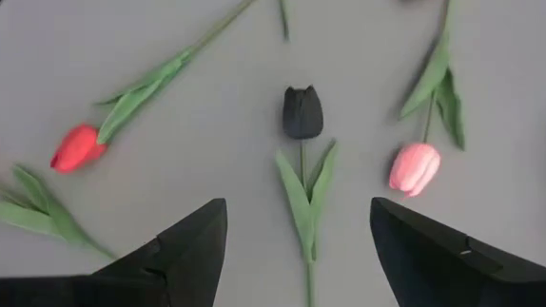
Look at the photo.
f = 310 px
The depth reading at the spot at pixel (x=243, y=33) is 28.5 cm.
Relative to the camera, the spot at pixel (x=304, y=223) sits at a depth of 27.3 cm.
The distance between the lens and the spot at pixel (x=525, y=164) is 28.5 cm.
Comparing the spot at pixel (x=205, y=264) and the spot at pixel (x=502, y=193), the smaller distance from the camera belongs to the spot at pixel (x=205, y=264).
